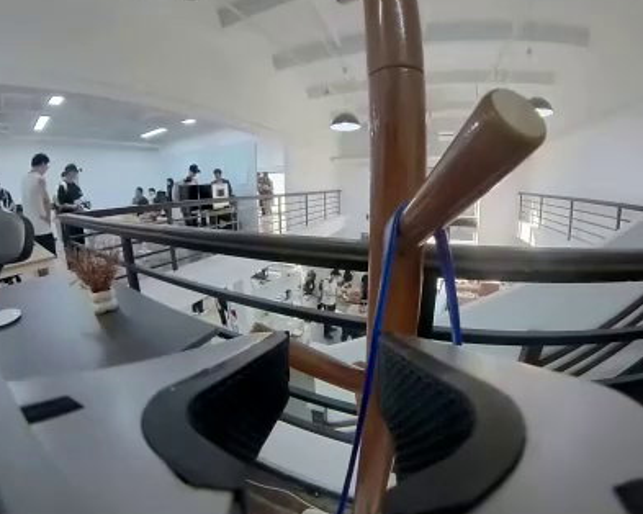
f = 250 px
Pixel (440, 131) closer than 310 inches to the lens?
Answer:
yes
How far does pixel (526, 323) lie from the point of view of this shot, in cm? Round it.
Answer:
169 centimeters
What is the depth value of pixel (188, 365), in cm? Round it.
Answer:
7 centimeters
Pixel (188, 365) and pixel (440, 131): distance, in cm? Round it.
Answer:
635 centimeters
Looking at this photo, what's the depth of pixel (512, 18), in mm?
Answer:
1865 millimeters
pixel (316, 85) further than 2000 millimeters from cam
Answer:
yes
